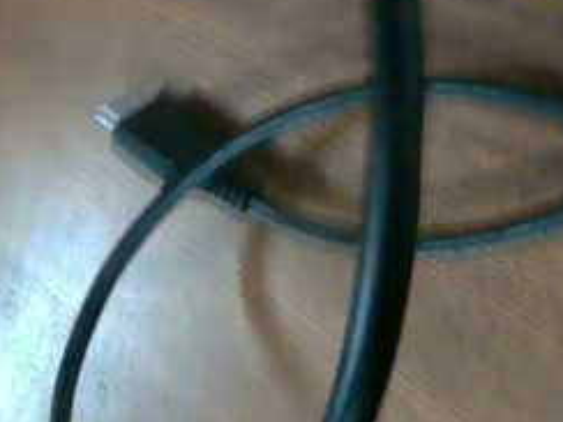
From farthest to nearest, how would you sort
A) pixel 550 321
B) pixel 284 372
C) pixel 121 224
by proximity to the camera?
pixel 121 224, pixel 284 372, pixel 550 321

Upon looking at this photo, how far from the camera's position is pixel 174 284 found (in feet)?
0.73

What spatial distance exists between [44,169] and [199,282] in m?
0.07

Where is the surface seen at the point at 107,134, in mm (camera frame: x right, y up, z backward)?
(-54, 24, -232)

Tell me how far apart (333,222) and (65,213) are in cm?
9.2

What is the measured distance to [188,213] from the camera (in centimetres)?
21.9

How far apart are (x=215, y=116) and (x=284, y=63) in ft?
0.08

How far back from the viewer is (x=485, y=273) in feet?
0.61

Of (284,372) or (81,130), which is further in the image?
(81,130)

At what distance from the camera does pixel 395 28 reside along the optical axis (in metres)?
0.19

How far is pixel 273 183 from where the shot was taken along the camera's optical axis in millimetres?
207

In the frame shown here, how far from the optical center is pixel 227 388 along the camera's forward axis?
21.5 cm

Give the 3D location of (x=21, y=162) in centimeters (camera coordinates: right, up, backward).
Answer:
(-8.9, 1.7, -24.8)

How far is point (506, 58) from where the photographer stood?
183mm

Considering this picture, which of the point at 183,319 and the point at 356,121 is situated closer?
the point at 356,121

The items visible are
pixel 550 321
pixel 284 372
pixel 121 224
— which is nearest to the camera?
pixel 550 321

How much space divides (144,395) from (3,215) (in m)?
0.08

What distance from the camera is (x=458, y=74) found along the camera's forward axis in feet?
0.61

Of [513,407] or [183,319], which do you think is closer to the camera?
[513,407]

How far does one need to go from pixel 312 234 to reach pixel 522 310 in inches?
2.01

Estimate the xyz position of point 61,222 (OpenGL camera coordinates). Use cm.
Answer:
(-7.2, -0.3, -24.1)

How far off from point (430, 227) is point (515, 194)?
0.02 m

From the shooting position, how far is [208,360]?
0.22 metres
